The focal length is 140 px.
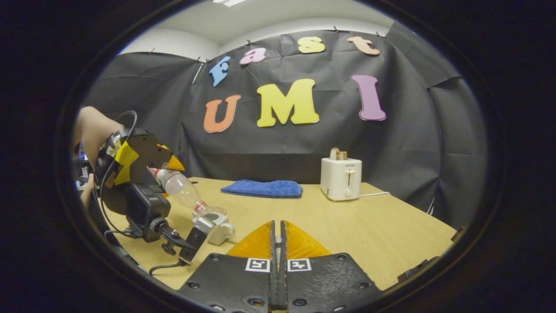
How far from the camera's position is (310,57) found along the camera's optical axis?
662 mm

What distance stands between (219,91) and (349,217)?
1.232 meters

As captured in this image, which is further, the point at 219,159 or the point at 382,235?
the point at 219,159

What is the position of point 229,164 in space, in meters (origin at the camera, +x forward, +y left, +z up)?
(0.842, 0.325, -0.033)

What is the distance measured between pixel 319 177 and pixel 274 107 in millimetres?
513

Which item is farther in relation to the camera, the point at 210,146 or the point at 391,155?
the point at 210,146

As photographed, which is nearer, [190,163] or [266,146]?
[266,146]

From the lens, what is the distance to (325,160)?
0.579 m

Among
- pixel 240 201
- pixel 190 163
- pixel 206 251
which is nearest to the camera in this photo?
pixel 206 251

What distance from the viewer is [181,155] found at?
1019 millimetres

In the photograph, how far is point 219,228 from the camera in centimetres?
20.6

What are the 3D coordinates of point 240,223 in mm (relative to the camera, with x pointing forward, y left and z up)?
(317, 105, -189)

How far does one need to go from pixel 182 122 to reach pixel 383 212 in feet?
4.962

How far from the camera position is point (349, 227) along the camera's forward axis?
0.270 m

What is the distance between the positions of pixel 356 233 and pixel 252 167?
66.7 cm

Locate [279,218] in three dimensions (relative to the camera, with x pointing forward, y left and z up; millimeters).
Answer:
(360, 4, -186)

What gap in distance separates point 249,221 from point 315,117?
613mm

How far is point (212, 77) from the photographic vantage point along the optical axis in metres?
0.970

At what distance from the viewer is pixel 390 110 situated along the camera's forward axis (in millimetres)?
497

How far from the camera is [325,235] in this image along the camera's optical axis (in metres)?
0.251

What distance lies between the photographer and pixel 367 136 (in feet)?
1.903

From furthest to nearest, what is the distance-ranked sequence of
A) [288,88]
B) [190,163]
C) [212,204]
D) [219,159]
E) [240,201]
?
[190,163]
[219,159]
[288,88]
[240,201]
[212,204]

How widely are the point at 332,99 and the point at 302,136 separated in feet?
0.934
